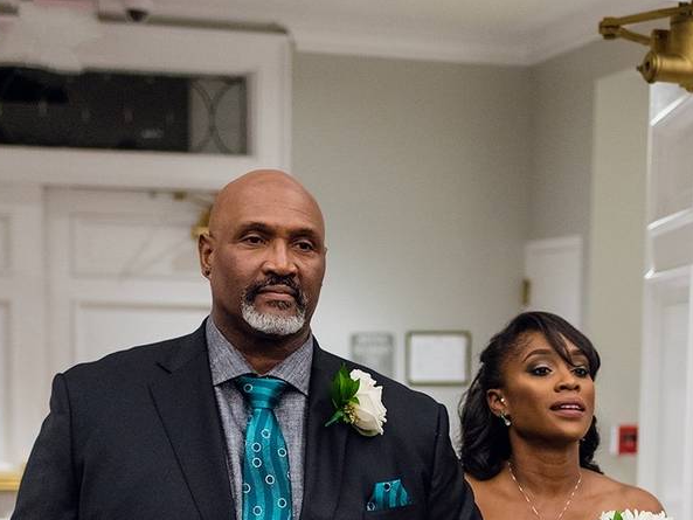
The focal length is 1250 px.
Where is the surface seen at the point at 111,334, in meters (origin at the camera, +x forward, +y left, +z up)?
(5.26, 0.97, -0.31)

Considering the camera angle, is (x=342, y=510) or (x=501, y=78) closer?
(x=342, y=510)

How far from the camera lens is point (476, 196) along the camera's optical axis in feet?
18.8

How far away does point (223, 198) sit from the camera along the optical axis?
6.19 feet

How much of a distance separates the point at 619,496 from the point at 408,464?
529mm

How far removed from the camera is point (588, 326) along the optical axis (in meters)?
4.93

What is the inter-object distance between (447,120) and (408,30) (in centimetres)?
45

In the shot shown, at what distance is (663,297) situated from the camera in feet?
8.61

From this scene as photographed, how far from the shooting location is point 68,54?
16.7 feet

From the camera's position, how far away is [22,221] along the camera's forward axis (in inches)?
201

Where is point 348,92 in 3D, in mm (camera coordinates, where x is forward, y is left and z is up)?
(5539, -11, 742)

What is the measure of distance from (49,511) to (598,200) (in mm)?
3514

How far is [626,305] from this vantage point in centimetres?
493

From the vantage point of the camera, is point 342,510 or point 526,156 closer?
point 342,510

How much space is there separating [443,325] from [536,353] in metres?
3.44

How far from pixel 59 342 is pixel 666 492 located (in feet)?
10.4

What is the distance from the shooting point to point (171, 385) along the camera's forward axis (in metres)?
1.87

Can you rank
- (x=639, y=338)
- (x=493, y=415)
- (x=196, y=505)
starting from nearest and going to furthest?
(x=196, y=505)
(x=493, y=415)
(x=639, y=338)

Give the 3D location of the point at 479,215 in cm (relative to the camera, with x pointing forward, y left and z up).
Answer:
(573, -61, 20)

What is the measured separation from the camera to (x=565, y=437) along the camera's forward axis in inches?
86.2

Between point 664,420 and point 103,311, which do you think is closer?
point 664,420

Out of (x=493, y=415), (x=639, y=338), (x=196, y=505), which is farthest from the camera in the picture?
(x=639, y=338)

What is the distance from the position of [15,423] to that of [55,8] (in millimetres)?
1656
